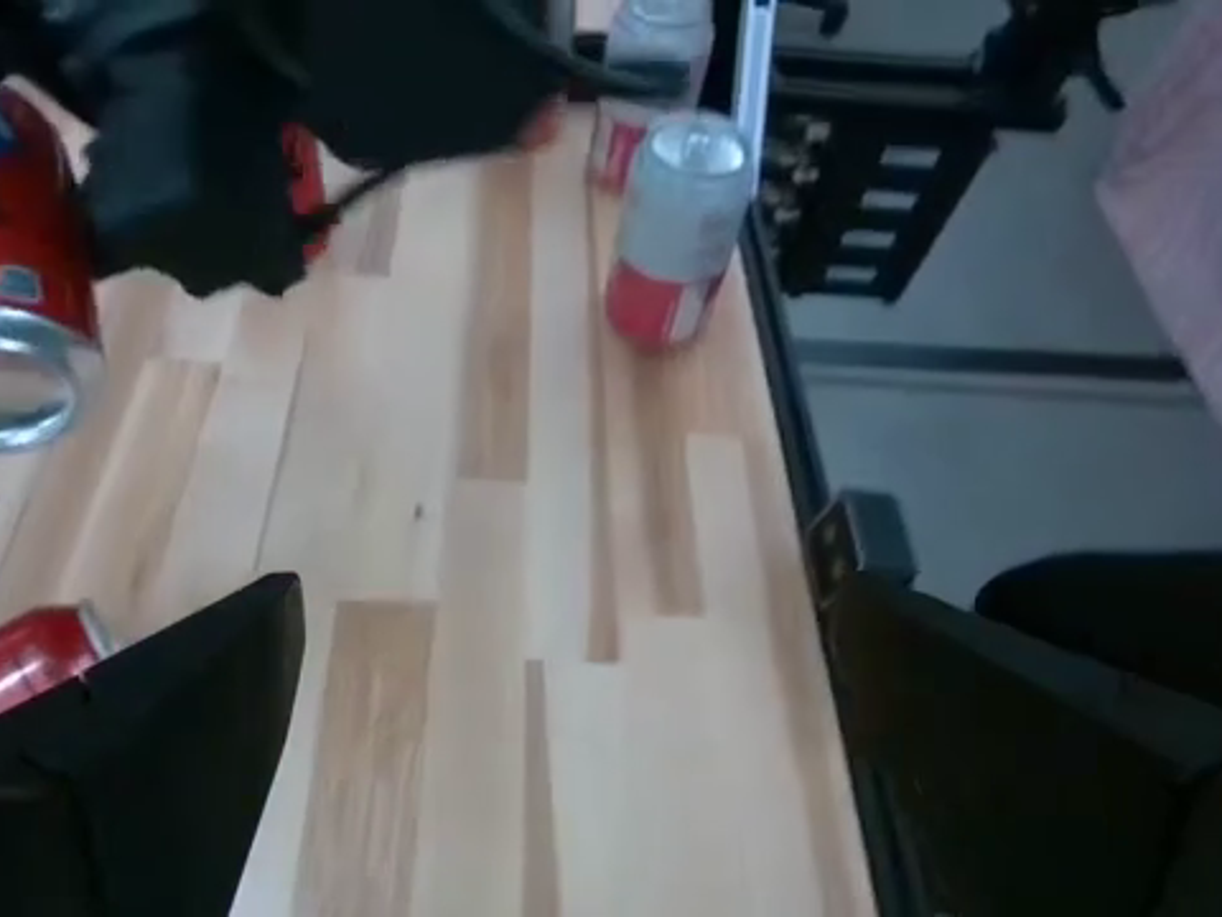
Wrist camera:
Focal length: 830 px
How broad is the cola can at [686, 199]? A rough figure will do. -> 63 mm.
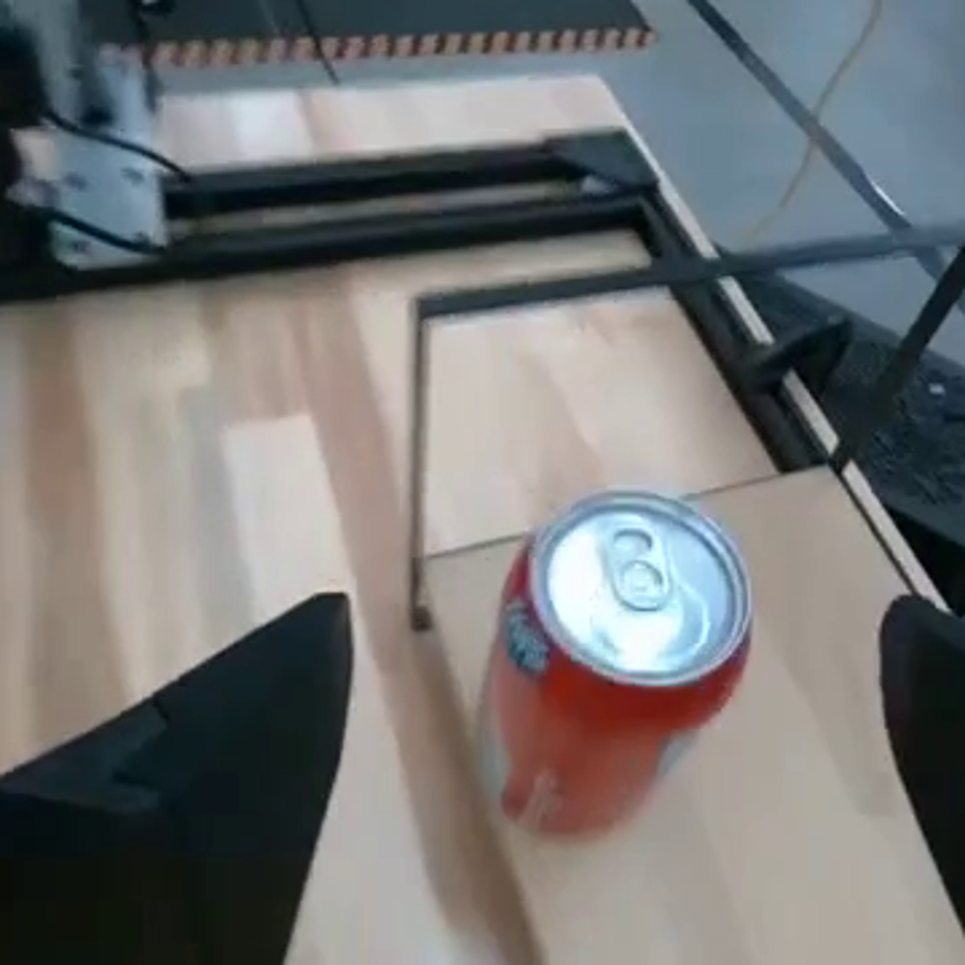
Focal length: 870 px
How broad is the red canned beverage? A rough figure will do. -> 65 mm.
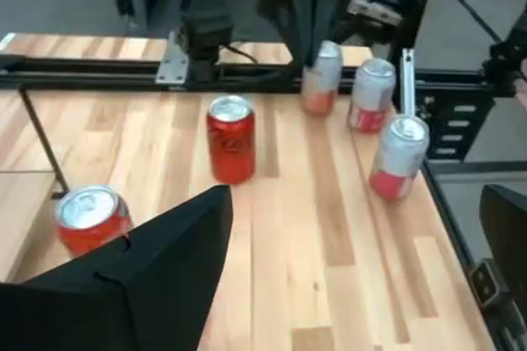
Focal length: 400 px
How broad is the can at [231, 111]? A rough figure will do. -> 59 mm.
